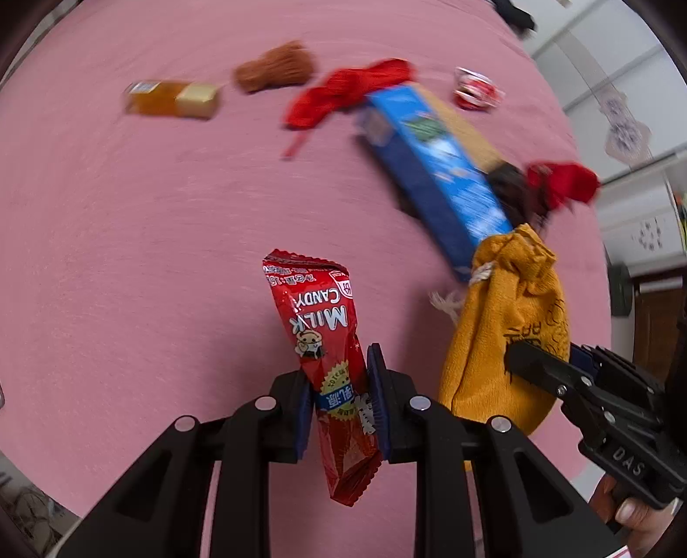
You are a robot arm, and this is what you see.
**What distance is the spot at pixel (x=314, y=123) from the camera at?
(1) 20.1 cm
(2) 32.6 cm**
1

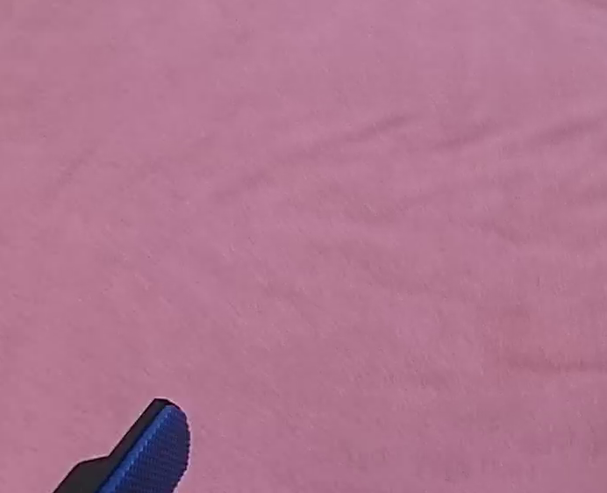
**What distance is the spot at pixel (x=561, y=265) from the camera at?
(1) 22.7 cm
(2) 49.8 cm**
2

